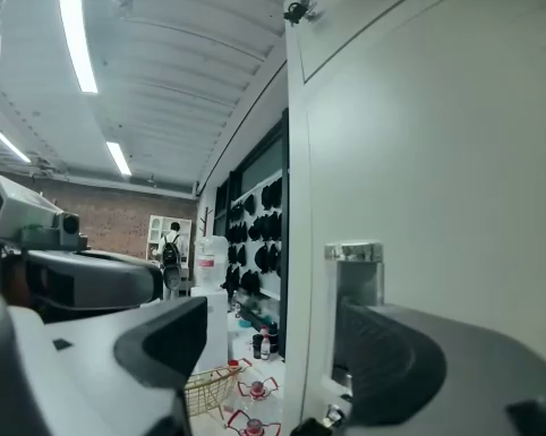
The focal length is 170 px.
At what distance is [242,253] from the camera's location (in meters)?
2.26

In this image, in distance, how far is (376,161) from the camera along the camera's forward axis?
92 millimetres

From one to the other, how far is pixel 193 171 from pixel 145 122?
5.600 ft

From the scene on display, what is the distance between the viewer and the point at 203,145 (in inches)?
104.48

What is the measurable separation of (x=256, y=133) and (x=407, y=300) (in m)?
2.21

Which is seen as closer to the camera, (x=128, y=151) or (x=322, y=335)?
(x=322, y=335)

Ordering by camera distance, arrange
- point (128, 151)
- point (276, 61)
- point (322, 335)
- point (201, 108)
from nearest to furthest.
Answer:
point (322, 335), point (276, 61), point (201, 108), point (128, 151)

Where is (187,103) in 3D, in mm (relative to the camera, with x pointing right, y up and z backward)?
(-1054, 1415, -1739)

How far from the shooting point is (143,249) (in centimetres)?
355.7

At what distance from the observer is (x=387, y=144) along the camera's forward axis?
8.6 centimetres

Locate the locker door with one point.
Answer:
[468, 154]

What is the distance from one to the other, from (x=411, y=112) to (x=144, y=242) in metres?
4.84

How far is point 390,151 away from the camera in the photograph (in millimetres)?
84

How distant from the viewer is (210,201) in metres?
3.75

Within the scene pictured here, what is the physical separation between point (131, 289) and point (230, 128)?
241.1cm

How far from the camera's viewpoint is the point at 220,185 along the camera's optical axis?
3699 mm

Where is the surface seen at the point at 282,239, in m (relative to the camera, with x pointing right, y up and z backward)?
(0.077, -0.172, -1.351)

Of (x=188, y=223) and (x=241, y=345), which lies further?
(x=188, y=223)
